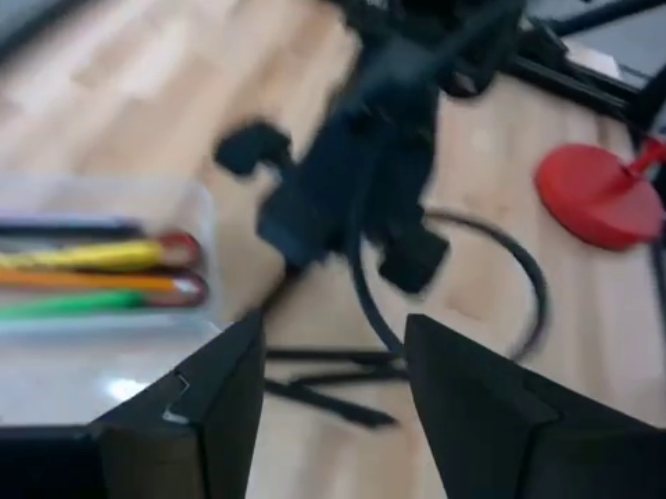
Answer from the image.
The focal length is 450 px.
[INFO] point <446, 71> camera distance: 26.0 cm
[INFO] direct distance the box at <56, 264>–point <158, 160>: 18.0 cm
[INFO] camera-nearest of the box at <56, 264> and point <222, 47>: the box at <56, 264>
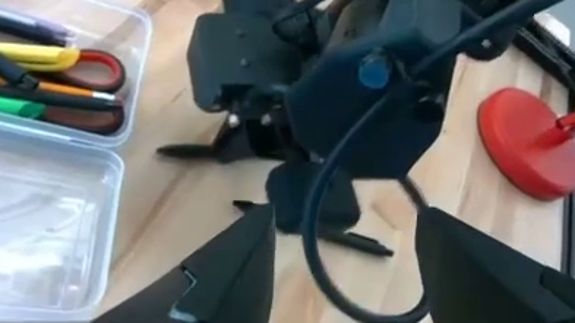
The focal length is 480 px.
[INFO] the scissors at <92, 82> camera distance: 37.6 cm
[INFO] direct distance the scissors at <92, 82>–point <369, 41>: 25.5 cm
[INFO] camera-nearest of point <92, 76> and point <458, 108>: point <92, 76>
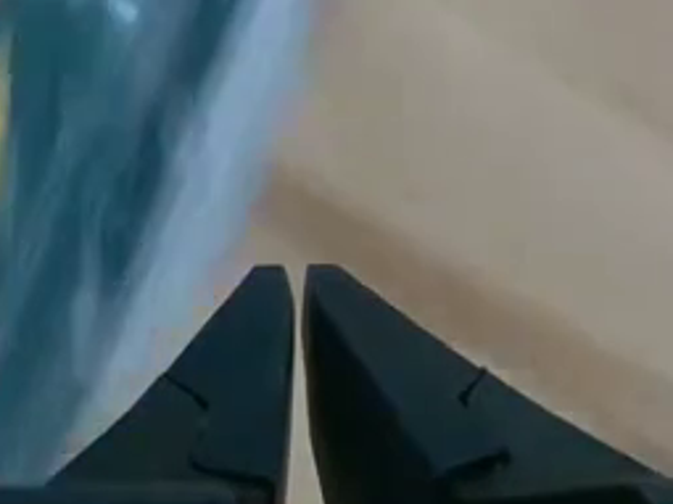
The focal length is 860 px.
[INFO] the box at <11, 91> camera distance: 18.2 cm
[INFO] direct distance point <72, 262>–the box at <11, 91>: 4.1 cm
